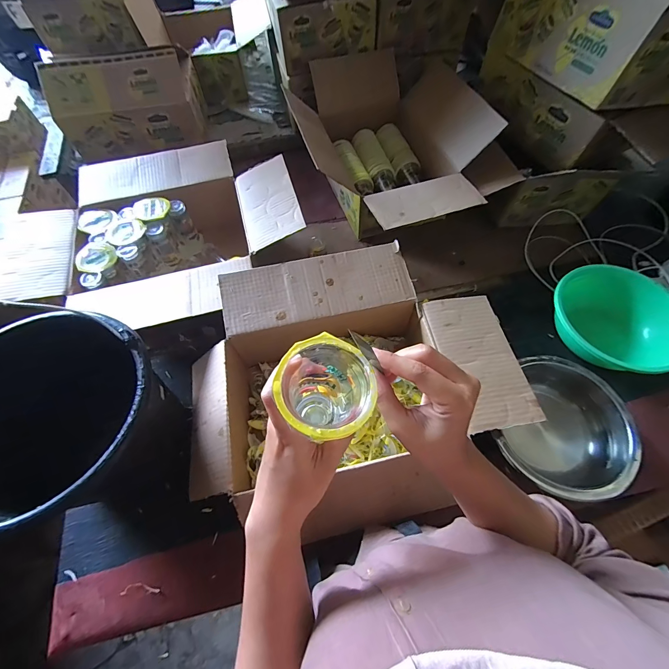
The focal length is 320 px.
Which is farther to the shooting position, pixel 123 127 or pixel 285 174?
pixel 123 127

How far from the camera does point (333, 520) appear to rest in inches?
17.38

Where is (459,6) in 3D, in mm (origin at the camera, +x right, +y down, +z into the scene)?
(311, -812, 791)

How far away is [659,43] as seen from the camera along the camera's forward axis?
50.1 centimetres

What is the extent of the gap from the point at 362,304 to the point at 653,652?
18.06 inches

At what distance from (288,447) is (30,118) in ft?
7.288

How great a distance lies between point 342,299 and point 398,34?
737 mm

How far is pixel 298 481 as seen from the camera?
24.1 cm

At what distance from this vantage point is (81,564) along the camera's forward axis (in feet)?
1.663

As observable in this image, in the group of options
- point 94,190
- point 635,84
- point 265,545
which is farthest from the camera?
point 94,190

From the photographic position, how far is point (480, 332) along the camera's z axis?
0.532m

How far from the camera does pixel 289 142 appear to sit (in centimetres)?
94.5

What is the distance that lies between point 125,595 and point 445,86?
115.3cm

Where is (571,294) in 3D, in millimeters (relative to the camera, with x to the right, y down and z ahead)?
(492, -82, 663)

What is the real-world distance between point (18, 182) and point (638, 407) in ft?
7.288

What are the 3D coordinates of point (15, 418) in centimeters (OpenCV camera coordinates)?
(-46.8, 12.4, 46.8)

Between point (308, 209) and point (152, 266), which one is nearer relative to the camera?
point (152, 266)

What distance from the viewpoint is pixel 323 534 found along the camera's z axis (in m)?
0.436

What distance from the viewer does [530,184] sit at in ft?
2.272

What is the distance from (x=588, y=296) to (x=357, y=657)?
738 millimetres

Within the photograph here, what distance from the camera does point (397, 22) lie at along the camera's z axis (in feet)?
2.524

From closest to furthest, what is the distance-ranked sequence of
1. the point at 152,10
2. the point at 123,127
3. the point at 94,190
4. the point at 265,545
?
the point at 265,545, the point at 94,190, the point at 123,127, the point at 152,10
